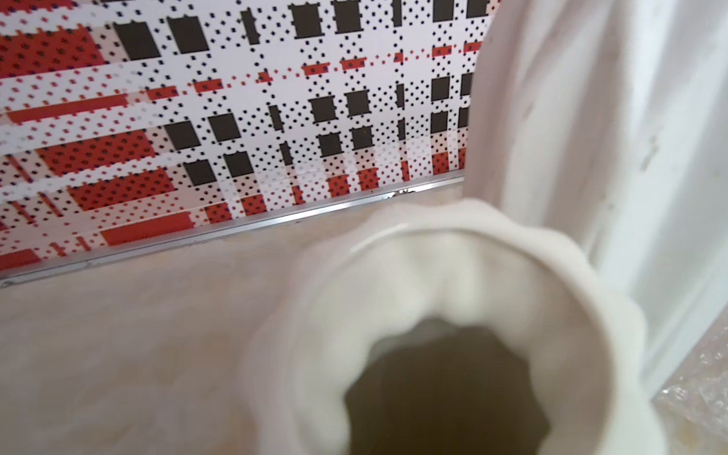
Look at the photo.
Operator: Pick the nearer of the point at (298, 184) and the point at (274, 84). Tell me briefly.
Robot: the point at (274, 84)
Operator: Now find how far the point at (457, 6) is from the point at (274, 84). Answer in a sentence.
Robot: I get 159 mm.
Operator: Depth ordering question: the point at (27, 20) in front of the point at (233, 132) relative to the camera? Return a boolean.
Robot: True
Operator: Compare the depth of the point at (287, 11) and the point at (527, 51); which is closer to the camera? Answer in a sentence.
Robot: The closer one is the point at (527, 51).
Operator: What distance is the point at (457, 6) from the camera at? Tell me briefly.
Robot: 311 mm or so.
